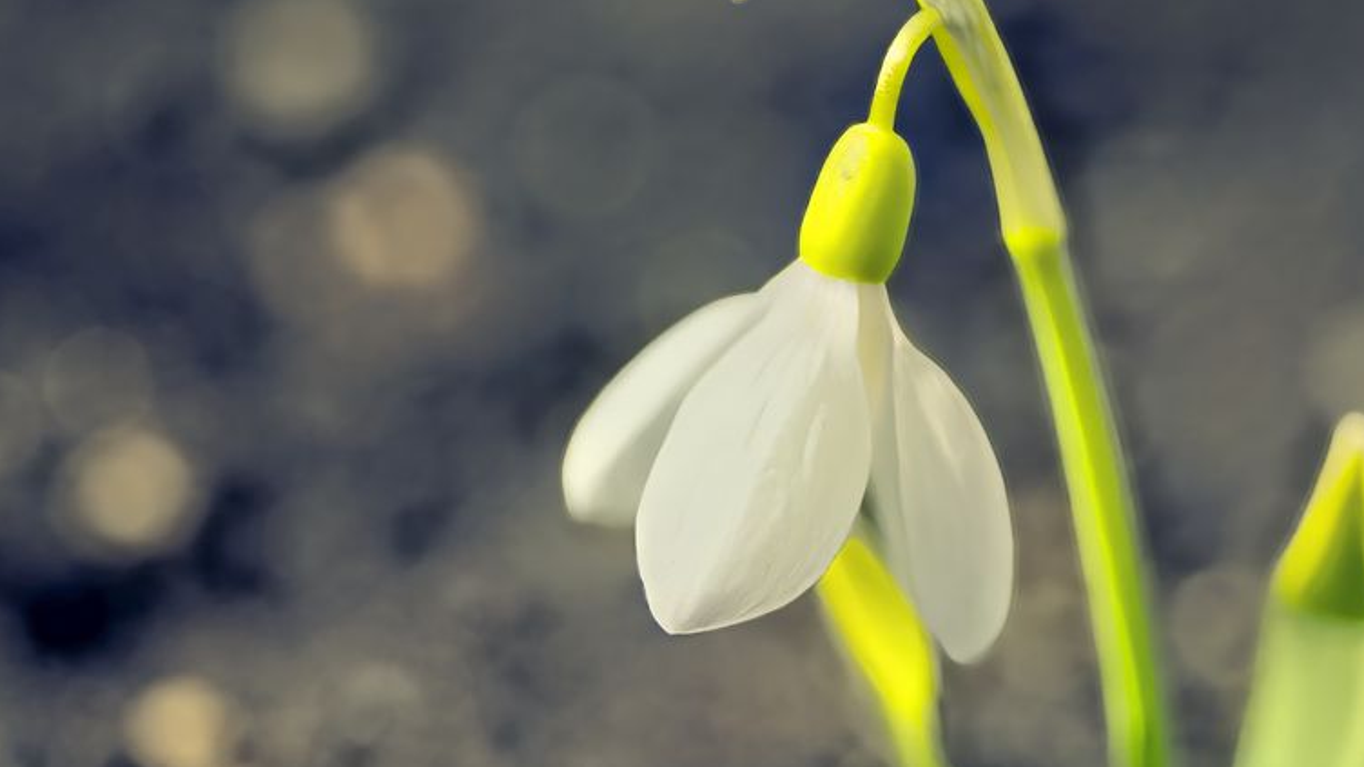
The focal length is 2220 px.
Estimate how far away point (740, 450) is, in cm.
11.7
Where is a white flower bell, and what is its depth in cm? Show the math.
Position in the image: (802, 434)
Edge pixels: (748, 615), (886, 127)
Apparent size = √((886 − 748)² + (615 − 127)²) = 507 px
True size ≈ 2.7 cm
Depth = focal length × true size ÷ apparent size = 2220 × 2.7 ÷ 507 = 11.8 cm
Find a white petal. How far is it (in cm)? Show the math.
Position in the image: (942, 503)
Edge pixels: (886, 298), (974, 655)
Apparent size = √((974 − 886)² + (655 − 298)²) = 368 px
True size ≈ 2.0 cm
Depth = focal length × true size ÷ apparent size = 2220 × 2.0 ÷ 368 = 12.1 cm
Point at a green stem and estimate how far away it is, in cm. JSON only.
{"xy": [1109, 586], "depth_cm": 13.0}
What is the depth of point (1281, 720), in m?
0.142
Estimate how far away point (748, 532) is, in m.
0.115
